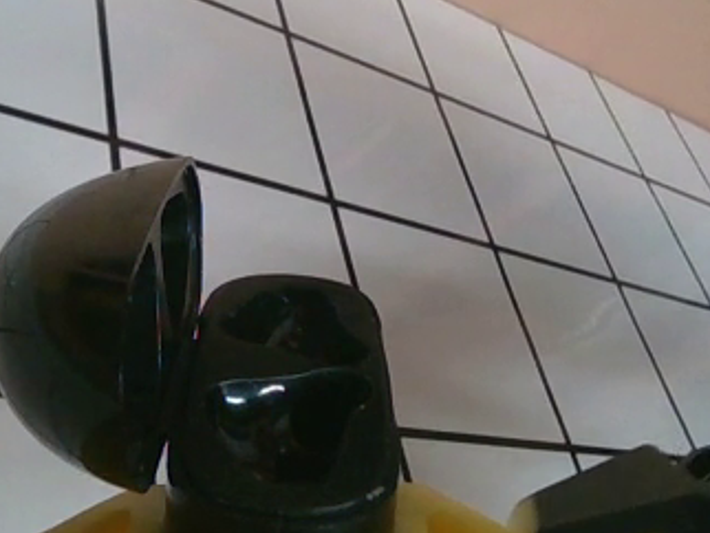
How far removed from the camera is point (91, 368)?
0.214 feet

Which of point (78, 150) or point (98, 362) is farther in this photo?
point (78, 150)

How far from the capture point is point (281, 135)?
1.190 ft

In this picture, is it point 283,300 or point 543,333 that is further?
point 543,333

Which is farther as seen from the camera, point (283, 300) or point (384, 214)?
point (384, 214)

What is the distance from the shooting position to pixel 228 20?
38.2 centimetres

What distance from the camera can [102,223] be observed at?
77mm

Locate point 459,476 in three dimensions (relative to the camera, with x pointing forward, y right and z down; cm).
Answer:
(32.1, 3.6, 7.5)

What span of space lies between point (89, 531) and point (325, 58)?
14.40 inches

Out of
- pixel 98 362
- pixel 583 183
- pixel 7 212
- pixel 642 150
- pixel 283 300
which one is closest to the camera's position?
pixel 98 362

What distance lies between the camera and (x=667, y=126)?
69.3cm

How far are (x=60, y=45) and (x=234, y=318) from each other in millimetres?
250

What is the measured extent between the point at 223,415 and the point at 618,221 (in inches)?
19.19

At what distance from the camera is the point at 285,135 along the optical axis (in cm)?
36.5

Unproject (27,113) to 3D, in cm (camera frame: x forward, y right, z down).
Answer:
(27.7, -10.8, -5.1)

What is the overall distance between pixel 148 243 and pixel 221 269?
225 mm

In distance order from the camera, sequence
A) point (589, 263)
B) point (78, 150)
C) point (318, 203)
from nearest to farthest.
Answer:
1. point (78, 150)
2. point (318, 203)
3. point (589, 263)

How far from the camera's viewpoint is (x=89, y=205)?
8.0 centimetres

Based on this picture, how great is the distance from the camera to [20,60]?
0.941ft

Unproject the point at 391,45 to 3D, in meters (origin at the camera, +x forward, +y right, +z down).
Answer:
(0.472, 0.019, -0.120)

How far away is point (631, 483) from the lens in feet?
0.648

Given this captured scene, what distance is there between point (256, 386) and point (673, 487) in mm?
131
